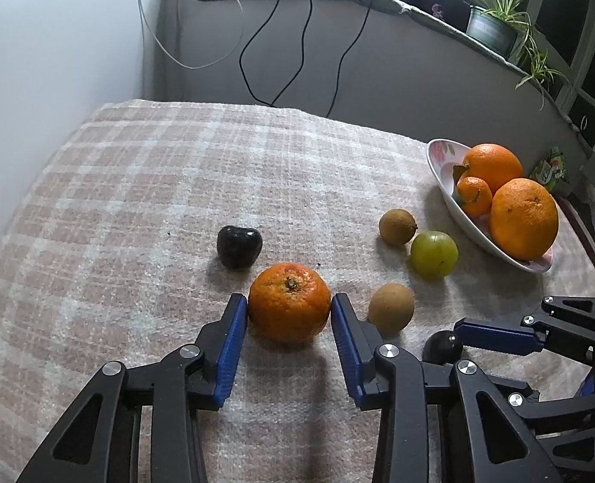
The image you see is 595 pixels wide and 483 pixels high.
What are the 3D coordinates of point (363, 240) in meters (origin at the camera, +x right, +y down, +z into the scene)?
(0.045, 0.000, 0.179)

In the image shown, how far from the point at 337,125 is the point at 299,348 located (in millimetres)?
245

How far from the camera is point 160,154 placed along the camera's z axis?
192 millimetres

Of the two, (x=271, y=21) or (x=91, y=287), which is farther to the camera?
(x=271, y=21)

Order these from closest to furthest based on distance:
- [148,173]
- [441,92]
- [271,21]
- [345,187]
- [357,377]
[357,377] → [148,173] → [345,187] → [271,21] → [441,92]

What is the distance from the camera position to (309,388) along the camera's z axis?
0.371ft

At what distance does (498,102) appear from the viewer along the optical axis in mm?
496

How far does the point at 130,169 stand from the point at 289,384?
18.9 cm

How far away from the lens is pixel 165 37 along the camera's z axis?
37.1cm

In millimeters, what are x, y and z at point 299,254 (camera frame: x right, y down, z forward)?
(1, 8, 162)

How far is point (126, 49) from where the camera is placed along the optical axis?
0.873 ft

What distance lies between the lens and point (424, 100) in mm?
520

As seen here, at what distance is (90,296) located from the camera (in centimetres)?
11.2

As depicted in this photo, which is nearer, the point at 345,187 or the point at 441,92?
the point at 345,187

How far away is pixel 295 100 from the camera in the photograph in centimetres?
51.3

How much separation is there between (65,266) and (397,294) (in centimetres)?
19.3

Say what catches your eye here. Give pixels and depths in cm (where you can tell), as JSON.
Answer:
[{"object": "leaf", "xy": [459, 173], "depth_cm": 21.3}, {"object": "potted plant", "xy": [492, 26]}]

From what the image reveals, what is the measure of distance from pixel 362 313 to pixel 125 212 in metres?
0.162
